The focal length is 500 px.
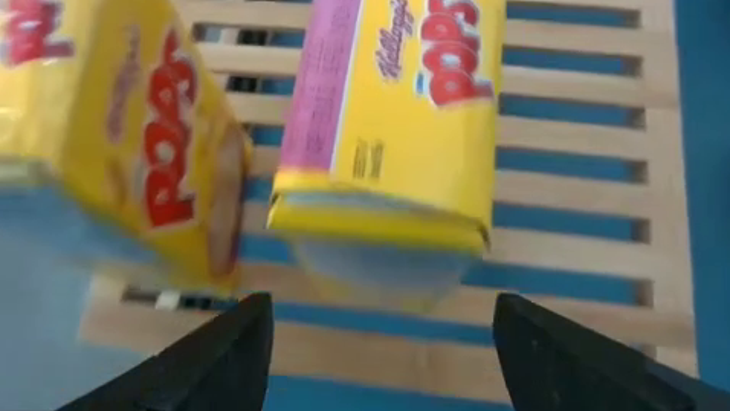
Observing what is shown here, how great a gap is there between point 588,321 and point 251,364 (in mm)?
162

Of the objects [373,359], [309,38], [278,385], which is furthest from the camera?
[278,385]

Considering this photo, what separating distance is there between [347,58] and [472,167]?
3.2cm

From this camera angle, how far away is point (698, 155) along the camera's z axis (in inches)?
16.00

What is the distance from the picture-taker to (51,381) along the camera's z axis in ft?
3.768

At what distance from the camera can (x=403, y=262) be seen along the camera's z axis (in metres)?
0.109

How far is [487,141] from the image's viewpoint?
0.097m

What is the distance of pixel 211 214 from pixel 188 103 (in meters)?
0.041

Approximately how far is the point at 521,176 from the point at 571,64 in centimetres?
7.2

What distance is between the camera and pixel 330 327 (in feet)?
0.653

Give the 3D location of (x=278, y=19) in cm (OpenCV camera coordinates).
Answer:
(-4.4, -9.4, 25.1)

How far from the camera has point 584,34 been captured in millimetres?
247

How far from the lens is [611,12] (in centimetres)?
25.4

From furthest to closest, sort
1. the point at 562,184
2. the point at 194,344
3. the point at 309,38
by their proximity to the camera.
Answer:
the point at 562,184 > the point at 309,38 > the point at 194,344

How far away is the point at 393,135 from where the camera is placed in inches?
3.62

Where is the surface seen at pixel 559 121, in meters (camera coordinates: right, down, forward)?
(0.091, -0.039, 0.239)

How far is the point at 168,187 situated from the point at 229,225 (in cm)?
5.6

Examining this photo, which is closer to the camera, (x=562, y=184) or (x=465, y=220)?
(x=465, y=220)

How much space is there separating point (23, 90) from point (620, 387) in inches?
4.63

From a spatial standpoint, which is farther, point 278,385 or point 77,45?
point 278,385

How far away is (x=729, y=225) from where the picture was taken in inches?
15.29

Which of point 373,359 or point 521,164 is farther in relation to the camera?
point 521,164

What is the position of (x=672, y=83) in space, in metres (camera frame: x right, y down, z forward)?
(0.142, -0.056, 0.238)
